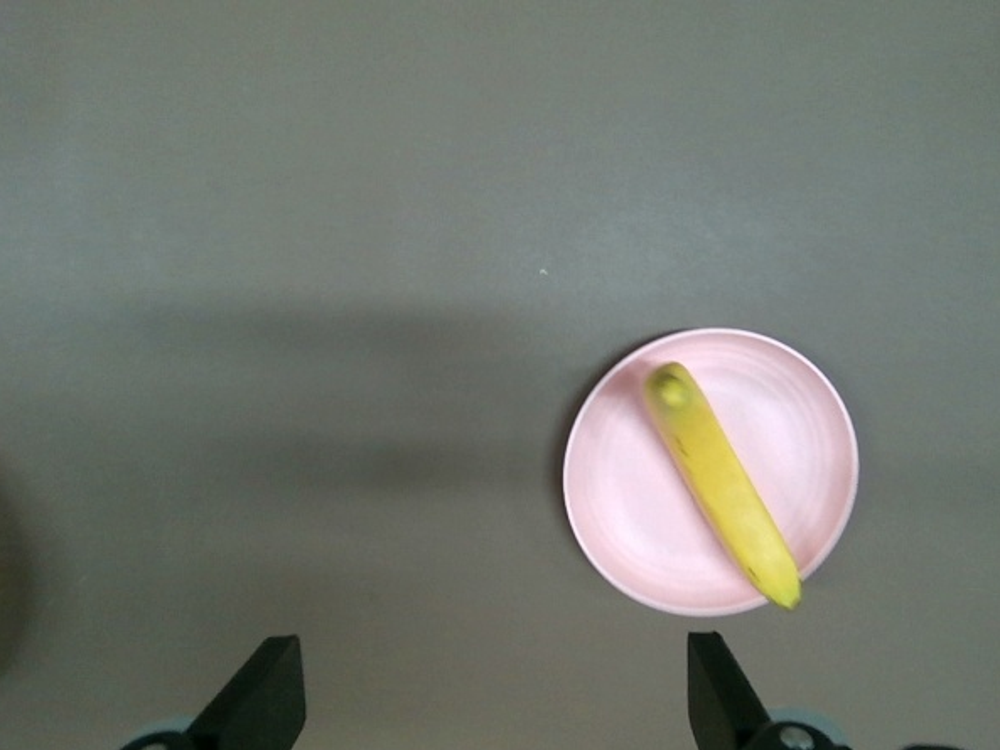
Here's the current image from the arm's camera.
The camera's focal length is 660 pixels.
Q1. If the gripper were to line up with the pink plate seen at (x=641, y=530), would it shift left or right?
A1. Right, that's it.

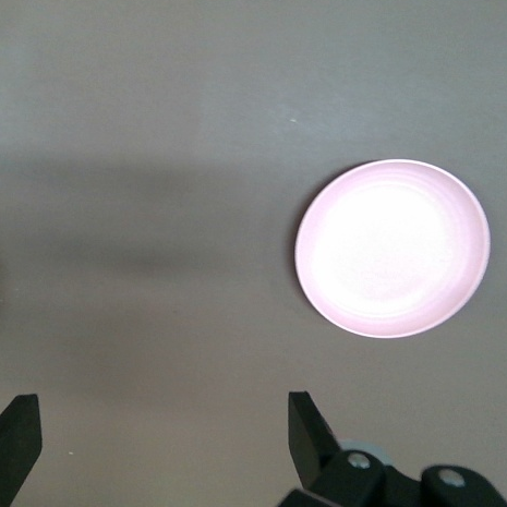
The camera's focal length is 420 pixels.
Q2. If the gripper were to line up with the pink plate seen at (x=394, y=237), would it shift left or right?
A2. Right, that's it.

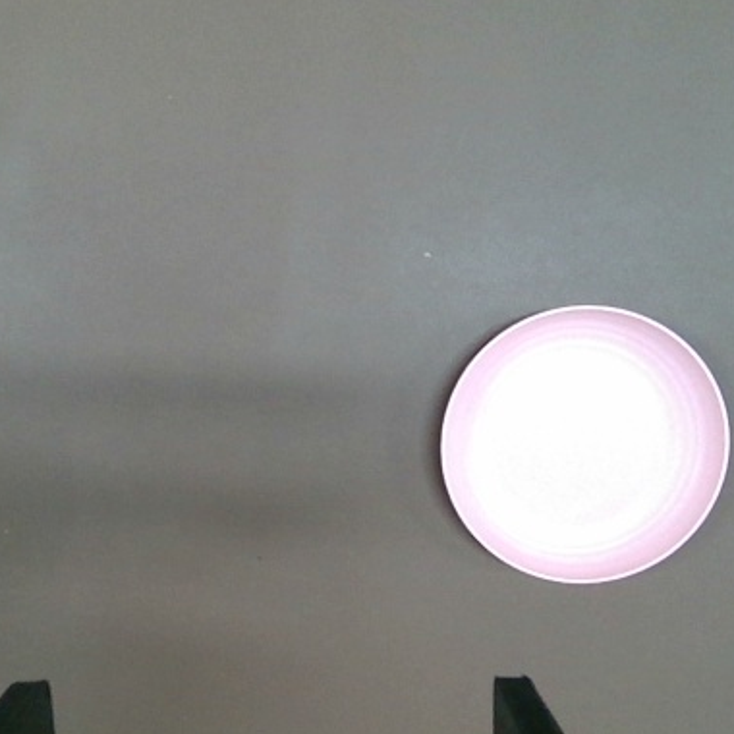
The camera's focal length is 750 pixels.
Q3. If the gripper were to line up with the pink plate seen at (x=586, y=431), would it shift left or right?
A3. Right, that's it.

